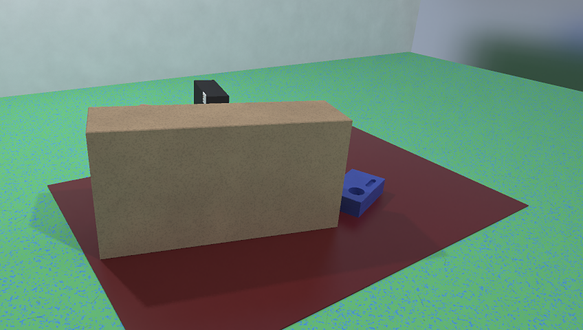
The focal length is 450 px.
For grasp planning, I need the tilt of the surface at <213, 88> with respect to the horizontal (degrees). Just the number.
0
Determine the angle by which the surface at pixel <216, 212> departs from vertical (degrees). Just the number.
0
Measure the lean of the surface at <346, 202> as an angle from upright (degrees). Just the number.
1
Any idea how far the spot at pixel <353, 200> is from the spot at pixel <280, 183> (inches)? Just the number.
4
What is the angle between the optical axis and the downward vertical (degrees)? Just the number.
66
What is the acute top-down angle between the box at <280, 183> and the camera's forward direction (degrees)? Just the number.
68
